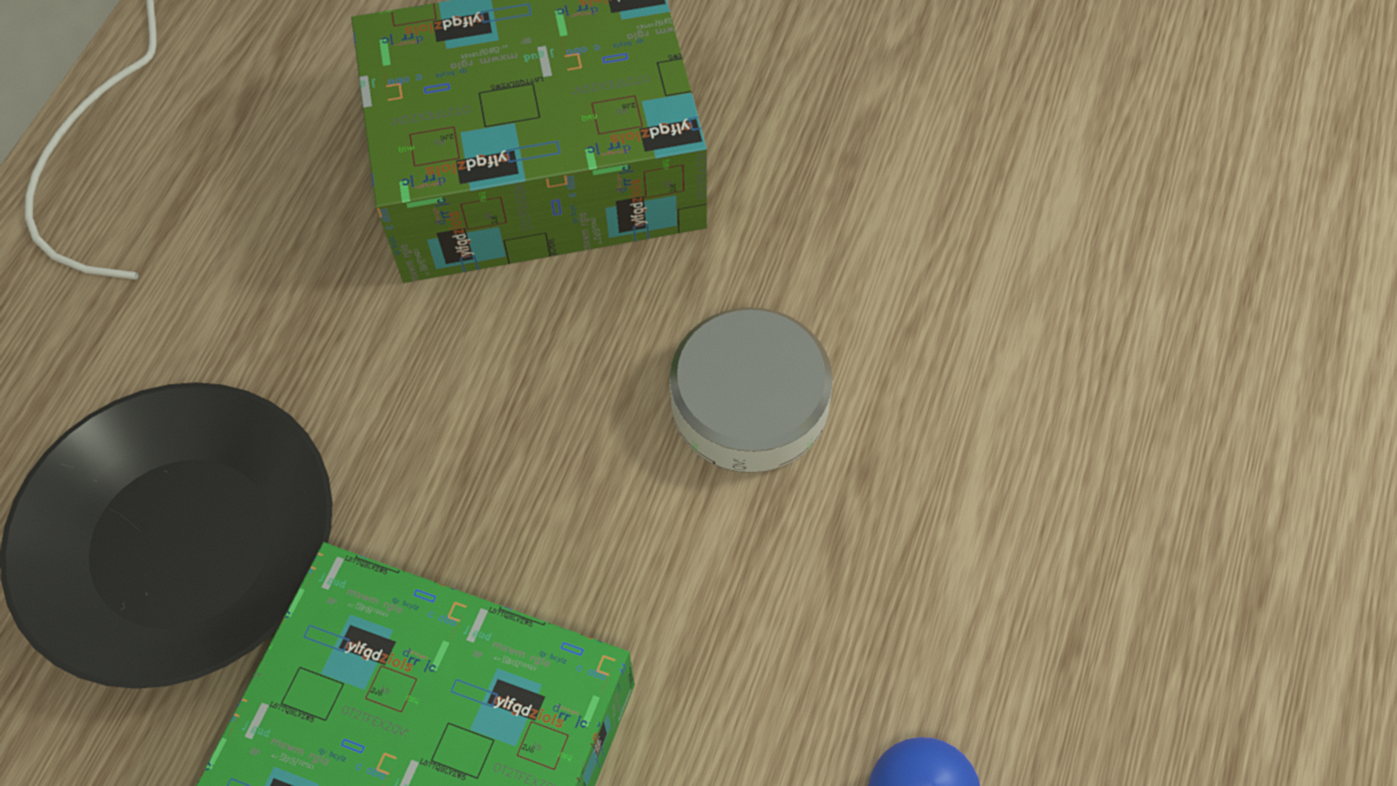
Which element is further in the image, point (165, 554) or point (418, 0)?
point (418, 0)

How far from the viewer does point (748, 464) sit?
731 mm

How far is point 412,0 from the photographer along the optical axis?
89.9cm

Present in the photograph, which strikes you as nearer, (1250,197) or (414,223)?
(414,223)

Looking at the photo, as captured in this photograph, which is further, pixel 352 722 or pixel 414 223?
pixel 414 223

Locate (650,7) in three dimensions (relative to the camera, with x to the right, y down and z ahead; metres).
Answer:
(-0.027, -0.217, 0.795)

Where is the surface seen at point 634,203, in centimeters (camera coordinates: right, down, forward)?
(-3.6, -10.4, 77.9)

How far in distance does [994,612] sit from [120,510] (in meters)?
0.45

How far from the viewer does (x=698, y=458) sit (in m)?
0.75

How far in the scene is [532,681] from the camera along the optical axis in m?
0.64

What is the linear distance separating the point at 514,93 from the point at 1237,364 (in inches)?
16.62

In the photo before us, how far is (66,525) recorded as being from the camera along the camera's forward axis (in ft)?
2.37

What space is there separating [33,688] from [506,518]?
0.24 metres

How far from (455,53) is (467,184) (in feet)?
0.29

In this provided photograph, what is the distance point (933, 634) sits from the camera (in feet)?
2.31

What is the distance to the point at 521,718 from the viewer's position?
0.63 meters

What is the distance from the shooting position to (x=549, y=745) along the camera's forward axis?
0.62m

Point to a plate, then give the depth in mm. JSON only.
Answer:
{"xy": [165, 535], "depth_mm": 726}

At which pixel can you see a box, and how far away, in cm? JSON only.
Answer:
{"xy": [527, 130], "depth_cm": 75.5}
